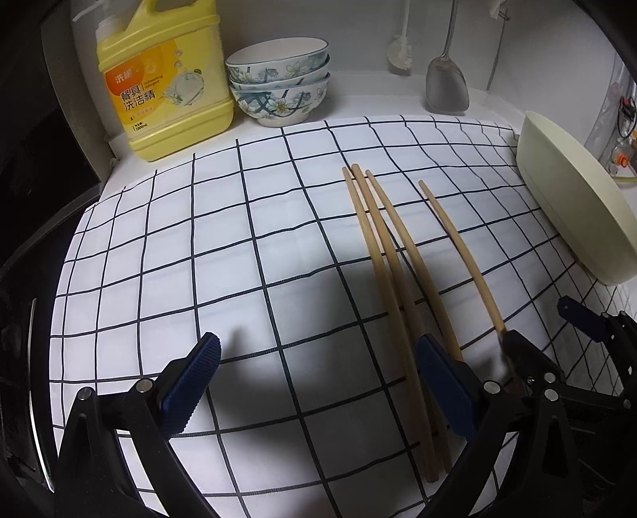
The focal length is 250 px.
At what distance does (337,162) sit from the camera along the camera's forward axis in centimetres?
20.8

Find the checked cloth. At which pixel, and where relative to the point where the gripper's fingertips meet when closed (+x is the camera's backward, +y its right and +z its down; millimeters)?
(239, 239), offset (-34, -55, -54)

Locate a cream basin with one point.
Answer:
(573,215)

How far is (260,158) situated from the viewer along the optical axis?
0.679ft

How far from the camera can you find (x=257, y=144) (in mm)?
213

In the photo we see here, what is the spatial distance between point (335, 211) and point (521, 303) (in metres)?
0.163

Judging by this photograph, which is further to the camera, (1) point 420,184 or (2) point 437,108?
(2) point 437,108

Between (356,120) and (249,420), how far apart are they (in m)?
0.281

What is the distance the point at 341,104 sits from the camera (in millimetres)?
296

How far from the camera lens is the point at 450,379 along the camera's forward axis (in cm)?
7.3

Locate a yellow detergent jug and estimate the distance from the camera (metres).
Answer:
(163, 84), 0.160 metres

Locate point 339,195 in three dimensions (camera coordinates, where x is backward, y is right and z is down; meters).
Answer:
(-0.186, 0.016, -0.055)

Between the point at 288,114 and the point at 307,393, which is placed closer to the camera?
the point at 307,393

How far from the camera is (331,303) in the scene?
0.140 metres

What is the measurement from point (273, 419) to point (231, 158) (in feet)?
0.704

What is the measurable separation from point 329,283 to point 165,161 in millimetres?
251

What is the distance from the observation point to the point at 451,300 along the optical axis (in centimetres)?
14.1

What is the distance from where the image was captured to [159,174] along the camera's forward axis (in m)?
0.200

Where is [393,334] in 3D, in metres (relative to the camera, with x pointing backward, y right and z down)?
(-0.129, 0.042, 0.038)

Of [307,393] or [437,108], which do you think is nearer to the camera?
[307,393]
